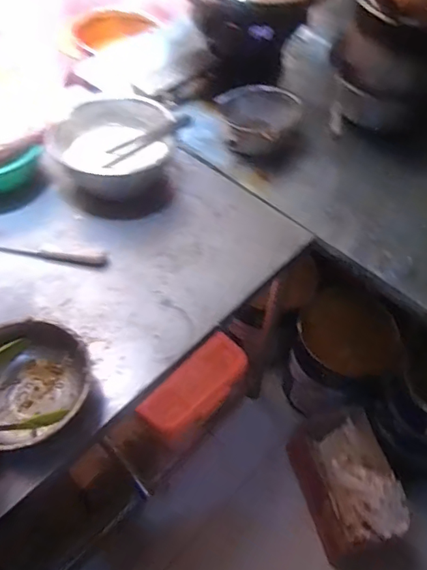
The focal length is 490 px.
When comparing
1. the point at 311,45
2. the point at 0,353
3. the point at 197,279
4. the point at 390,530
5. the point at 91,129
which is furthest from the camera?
the point at 311,45

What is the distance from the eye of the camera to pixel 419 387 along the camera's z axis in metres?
1.468

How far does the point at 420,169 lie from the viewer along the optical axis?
4.094ft

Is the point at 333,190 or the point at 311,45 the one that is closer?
the point at 333,190

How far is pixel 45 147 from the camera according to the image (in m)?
1.129

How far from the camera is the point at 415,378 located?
1.471 meters

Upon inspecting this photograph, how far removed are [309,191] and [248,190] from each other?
15.6 centimetres

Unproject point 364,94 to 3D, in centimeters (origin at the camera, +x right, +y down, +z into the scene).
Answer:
(37.5, -47.0, 125.5)

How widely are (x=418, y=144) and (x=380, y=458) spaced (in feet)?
2.996

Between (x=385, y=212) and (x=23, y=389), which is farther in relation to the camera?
(x=385, y=212)

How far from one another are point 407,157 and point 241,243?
51.8 centimetres

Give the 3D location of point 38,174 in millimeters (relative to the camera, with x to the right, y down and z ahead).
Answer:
(-405, -253, 1152)

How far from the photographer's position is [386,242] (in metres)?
1.128

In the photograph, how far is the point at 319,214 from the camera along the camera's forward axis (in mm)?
1184

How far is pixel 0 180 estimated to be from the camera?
44.05 inches

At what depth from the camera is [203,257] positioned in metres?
1.061

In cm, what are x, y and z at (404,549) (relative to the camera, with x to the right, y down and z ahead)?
(56.8, 78.5, 138.4)

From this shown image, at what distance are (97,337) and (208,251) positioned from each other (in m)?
0.319

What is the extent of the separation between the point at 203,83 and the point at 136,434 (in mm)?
1035

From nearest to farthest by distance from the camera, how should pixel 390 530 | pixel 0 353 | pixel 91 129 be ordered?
pixel 0 353, pixel 91 129, pixel 390 530

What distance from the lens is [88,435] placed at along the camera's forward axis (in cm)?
79.0

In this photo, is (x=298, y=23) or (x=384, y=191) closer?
(x=384, y=191)

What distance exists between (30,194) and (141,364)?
54.6 cm
